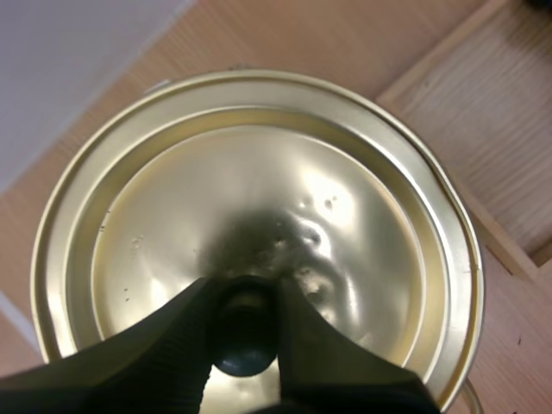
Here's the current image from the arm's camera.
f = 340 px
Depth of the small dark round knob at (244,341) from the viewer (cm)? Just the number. 10.3
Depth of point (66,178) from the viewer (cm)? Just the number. 13.2
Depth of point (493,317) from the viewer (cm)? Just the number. 24.5
